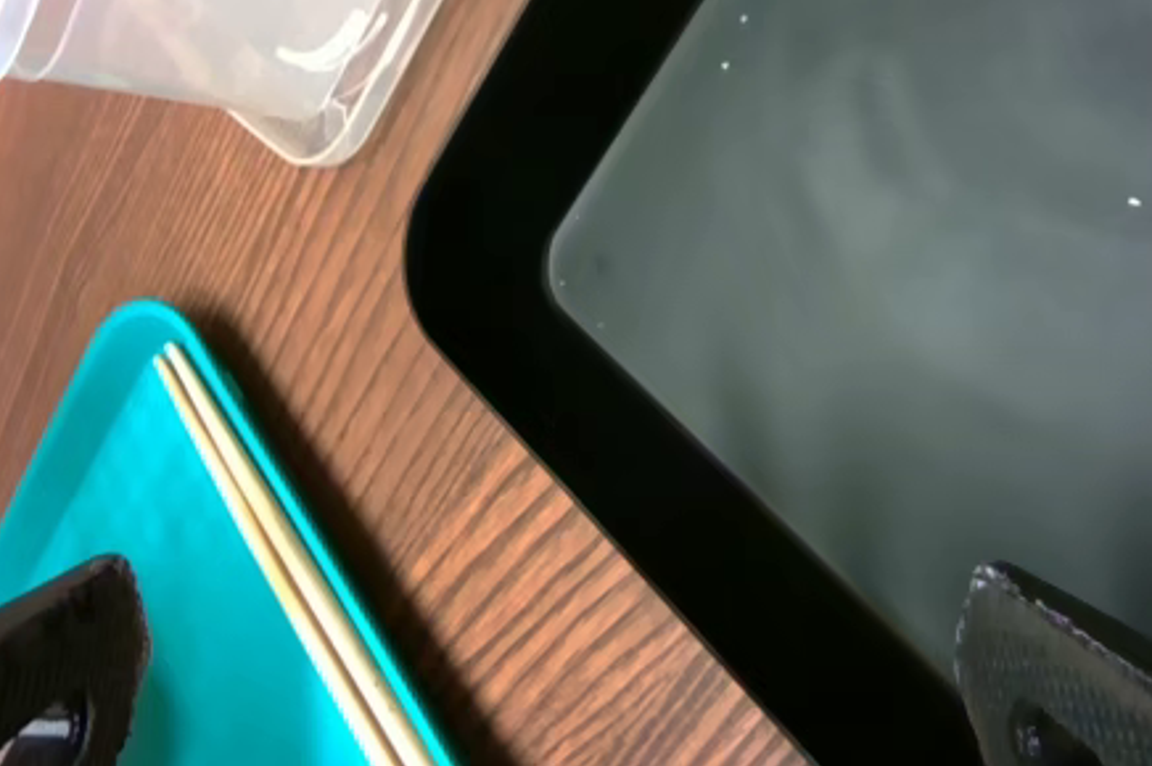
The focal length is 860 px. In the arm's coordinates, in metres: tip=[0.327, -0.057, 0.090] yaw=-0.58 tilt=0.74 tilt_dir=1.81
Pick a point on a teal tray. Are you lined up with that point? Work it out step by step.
Teal tray: at (117, 495)
Spot straight below the gripper: (816, 483)
Offset right in the image ~ -0.268 m
Offset up in the image ~ -0.033 m
Image right, in the arm's axes = (cos(yaw), sin(yaw)) = (cos(-0.58), sin(-0.58)) = (0.836, -0.548)
Image up, in the arm's axes = (-sin(yaw), cos(yaw)) = (0.548, 0.836)
Move = offset right * image right + offset up * image up = -0.268 * (0.836, -0.548) + (-0.033) * (0.548, 0.836) = (-0.242, 0.119) m
Target = tip + move = (0.327, -0.057) + (-0.242, 0.119) = (0.085, 0.062) m
Distance to move = sqrt((-0.242)**2 + 0.119**2) = 0.270 m
Lined up (within 0.02 m)? 0.270 >= 0.02, so no
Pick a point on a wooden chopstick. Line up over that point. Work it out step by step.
Wooden chopstick: at (305, 622)
Spot straight below the gripper: (816, 483)
Offset right in the image ~ -0.148 m
Offset up in the image ~ -0.055 m
Image right, in the arm's axes = (cos(yaw), sin(yaw)) = (cos(-0.58), sin(-0.58)) = (0.836, -0.548)
Image up, in the arm's axes = (-sin(yaw), cos(yaw)) = (0.548, 0.836)
Move = offset right * image right + offset up * image up = -0.148 * (0.836, -0.548) + (-0.055) * (0.548, 0.836) = (-0.154, 0.035) m
Target = tip + move = (0.327, -0.057) + (-0.154, 0.035) = (0.173, -0.022) m
Distance to move = sqrt((-0.154)**2 + 0.035**2) = 0.158 m
Lined up already (within 0.02 m)? 0.158 >= 0.02, so no
